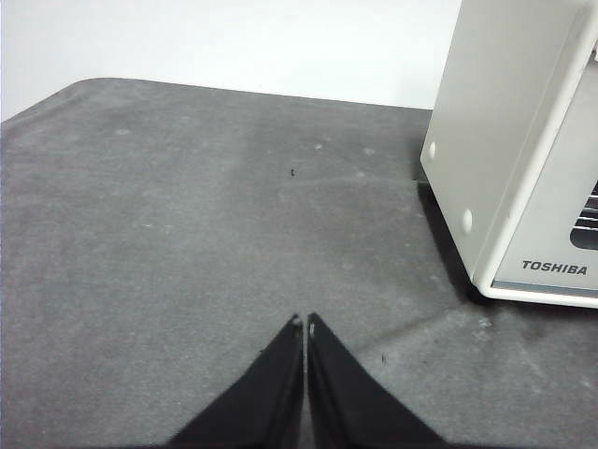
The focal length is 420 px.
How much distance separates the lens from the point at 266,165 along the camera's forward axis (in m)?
0.471

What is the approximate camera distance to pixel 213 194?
0.406 meters

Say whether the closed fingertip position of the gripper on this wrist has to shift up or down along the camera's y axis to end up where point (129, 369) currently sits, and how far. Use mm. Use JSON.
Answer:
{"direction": "down", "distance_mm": 51}

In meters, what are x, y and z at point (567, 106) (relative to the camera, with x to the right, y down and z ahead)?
(0.127, -0.058, 0.207)

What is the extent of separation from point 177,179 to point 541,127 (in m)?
0.322

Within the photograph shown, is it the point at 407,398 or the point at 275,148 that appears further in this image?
the point at 275,148

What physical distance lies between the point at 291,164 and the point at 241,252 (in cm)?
17.2

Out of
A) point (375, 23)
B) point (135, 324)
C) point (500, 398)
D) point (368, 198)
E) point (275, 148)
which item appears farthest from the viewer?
point (375, 23)

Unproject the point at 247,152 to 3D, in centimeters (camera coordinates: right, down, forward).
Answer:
(-6.8, -8.4, 49.2)

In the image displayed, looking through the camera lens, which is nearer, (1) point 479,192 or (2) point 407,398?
(2) point 407,398

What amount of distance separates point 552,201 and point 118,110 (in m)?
0.524

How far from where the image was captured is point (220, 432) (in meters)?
0.068

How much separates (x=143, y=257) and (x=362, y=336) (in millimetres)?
171

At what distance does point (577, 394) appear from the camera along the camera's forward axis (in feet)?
0.825

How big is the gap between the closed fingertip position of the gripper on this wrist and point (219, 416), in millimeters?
53

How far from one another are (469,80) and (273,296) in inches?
8.58

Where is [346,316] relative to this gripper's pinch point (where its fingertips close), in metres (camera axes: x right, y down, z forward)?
(0.026, 0.032, 0.164)

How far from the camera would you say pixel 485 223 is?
10.63 inches

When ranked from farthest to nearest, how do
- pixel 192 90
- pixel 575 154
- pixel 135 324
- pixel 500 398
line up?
pixel 192 90
pixel 135 324
pixel 500 398
pixel 575 154

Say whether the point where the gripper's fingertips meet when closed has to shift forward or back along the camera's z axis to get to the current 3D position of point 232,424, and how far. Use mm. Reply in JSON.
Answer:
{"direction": "back", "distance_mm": 53}

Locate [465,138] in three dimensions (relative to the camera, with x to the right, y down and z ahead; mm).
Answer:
(119, -64, 318)

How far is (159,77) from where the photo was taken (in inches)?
26.42

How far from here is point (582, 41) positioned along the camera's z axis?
19.2 cm

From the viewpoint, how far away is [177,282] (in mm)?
300

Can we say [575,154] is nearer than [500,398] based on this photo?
Yes

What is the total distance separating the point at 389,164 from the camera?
0.501 meters
